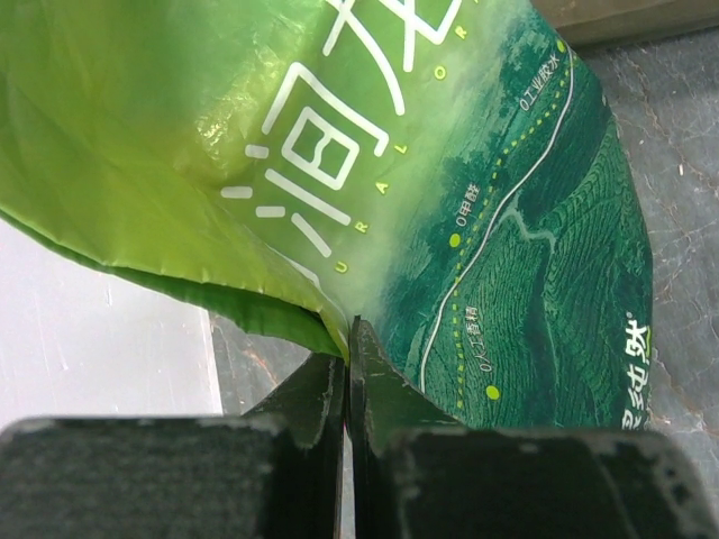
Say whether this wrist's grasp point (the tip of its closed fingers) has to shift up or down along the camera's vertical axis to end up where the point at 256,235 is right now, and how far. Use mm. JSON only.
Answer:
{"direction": "up", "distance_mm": 29}

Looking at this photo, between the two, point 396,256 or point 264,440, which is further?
point 396,256

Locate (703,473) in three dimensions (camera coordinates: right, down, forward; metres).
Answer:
(0.196, 0.116, 0.275)

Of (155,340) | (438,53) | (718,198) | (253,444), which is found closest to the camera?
(253,444)

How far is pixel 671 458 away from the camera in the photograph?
0.106ft

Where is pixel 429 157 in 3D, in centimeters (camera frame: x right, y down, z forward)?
(2.3, -3.7, 15.9)

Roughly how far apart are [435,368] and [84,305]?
1.405ft

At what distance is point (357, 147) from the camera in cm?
15.0

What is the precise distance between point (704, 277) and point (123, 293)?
0.498 metres

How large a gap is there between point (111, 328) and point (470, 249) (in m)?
0.439

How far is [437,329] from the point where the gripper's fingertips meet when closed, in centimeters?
3.4

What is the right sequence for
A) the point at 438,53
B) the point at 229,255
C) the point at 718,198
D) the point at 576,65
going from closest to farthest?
the point at 229,255 < the point at 438,53 < the point at 576,65 < the point at 718,198

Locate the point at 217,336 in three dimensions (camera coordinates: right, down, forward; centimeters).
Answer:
(-16.3, 7.6, 55.3)

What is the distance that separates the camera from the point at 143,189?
0.095 metres

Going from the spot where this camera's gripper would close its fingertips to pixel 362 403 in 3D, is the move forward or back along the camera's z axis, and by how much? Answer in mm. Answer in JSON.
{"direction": "back", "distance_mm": 63}

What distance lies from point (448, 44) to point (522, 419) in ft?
0.431

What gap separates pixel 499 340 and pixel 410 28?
0.358ft

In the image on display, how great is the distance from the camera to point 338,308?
14.6 centimetres

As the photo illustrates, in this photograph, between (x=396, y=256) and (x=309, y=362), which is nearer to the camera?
(x=309, y=362)

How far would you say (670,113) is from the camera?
0.268 m

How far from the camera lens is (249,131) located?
0.450 ft

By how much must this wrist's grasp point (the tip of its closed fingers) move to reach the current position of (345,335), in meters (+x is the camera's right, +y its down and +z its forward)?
(-0.001, -0.001, -0.019)

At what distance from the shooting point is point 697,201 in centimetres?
26.5

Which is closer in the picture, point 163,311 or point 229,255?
point 229,255

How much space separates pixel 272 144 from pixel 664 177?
0.781 ft

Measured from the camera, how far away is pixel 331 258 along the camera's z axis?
0.489 ft

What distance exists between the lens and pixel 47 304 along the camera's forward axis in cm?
44.9
